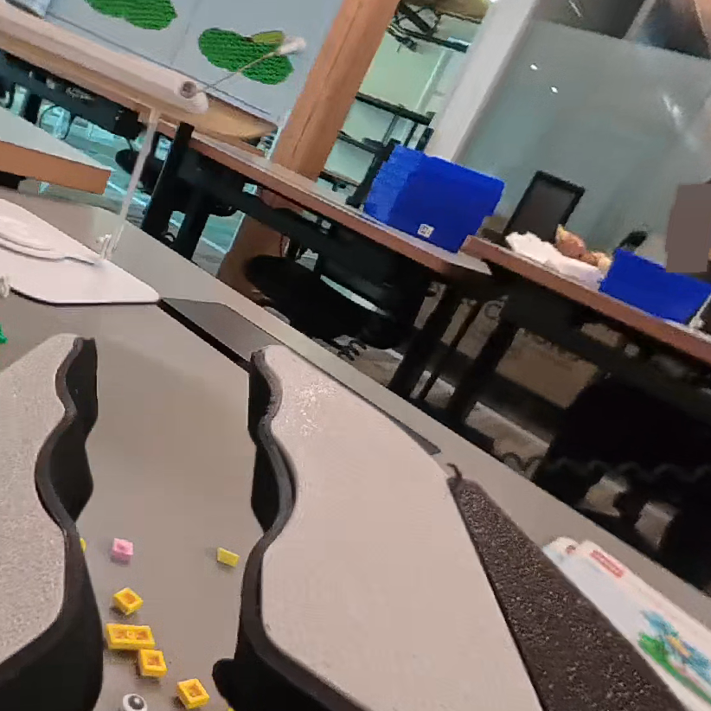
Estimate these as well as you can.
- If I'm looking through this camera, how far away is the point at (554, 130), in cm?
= 400.4
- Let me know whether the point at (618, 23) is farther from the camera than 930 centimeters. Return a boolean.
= False
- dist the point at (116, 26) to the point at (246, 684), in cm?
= 53.9
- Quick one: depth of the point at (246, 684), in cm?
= 7.3
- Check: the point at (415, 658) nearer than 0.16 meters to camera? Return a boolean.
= True
